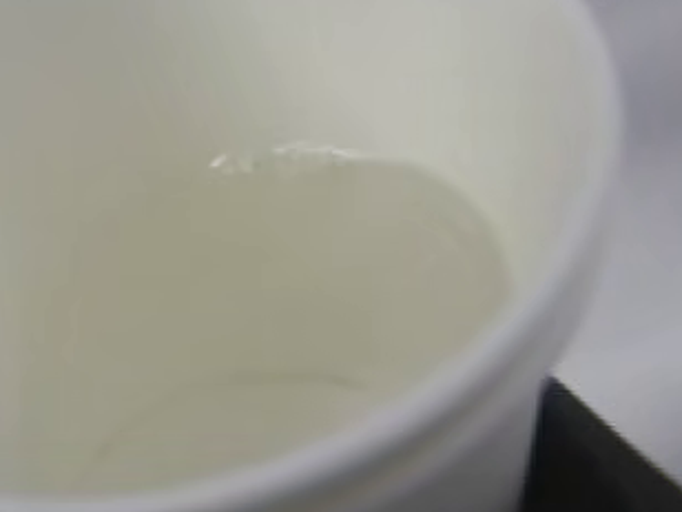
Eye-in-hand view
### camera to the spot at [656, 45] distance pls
28.8 cm

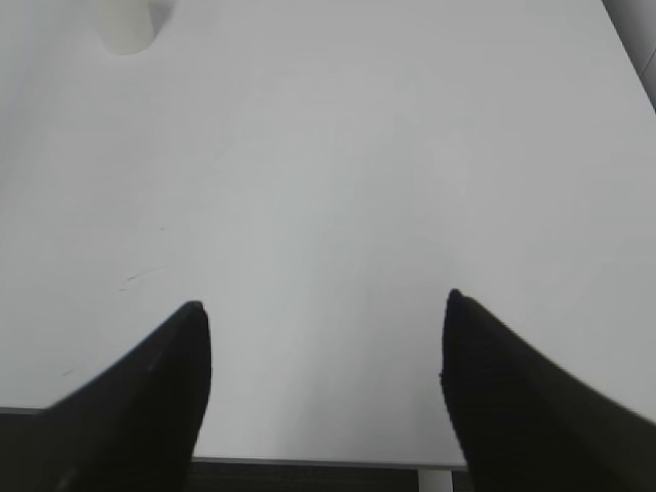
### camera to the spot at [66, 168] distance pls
43.4 cm

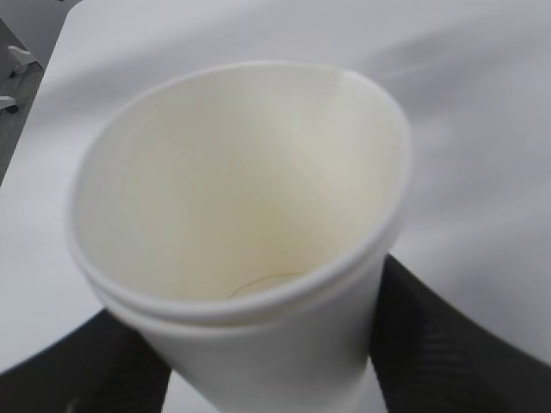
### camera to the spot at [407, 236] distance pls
22.5 cm

